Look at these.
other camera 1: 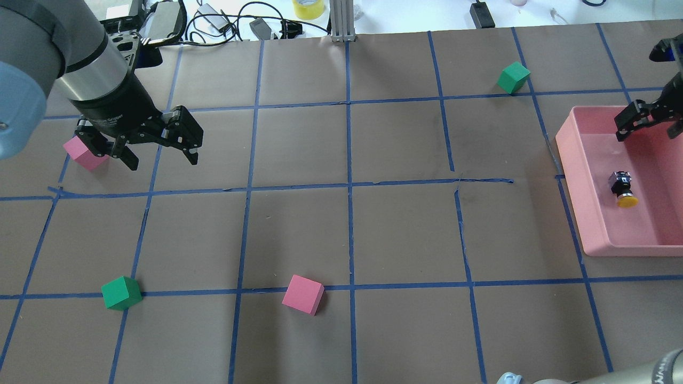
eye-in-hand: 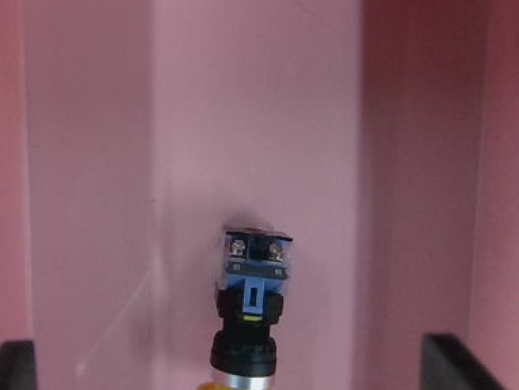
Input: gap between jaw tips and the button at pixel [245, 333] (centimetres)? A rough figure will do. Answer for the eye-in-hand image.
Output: ~11 centimeters
